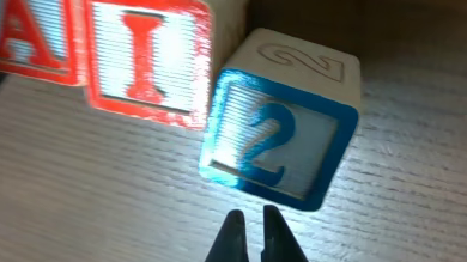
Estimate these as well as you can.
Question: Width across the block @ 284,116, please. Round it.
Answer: about 3 centimeters

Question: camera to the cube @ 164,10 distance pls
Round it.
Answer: about 8 centimeters

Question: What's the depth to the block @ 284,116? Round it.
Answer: about 8 centimeters

